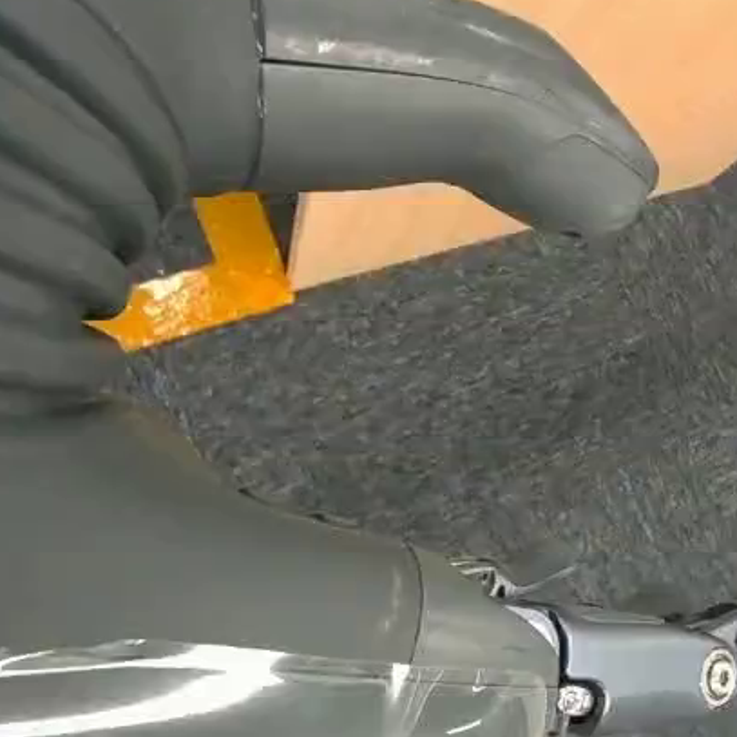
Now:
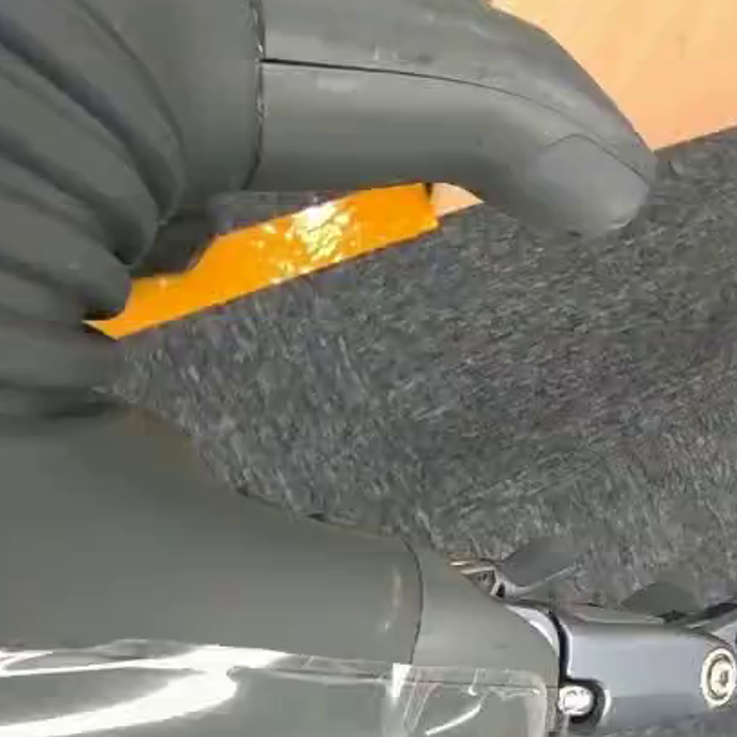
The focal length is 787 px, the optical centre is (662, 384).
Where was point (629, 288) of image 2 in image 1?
[491, 365]
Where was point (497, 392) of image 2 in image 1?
[350, 468]
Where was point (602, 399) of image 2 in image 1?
[462, 475]
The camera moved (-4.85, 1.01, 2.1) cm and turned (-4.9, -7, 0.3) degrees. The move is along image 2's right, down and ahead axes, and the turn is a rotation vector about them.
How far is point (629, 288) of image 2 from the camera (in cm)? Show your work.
Match in image 1: (491, 365)
Lens distortion: small
Corrected for the turn = (491, 365) rotated by (4.9, 7, -0.3) degrees = (589, 299)
Disparity in x = 589 - 629 = -40 px
Pixels from centre = 589 - 662 = -73 px
Depth = (focal length * move right - pixels from centre * move ahead) / disparity = (787 * (-4.85) - (-73) * 2.1) / (-40) = (-3816.95 - (-153.3)) / (-40) = -3663.65 / (-40) = 91.6 cm
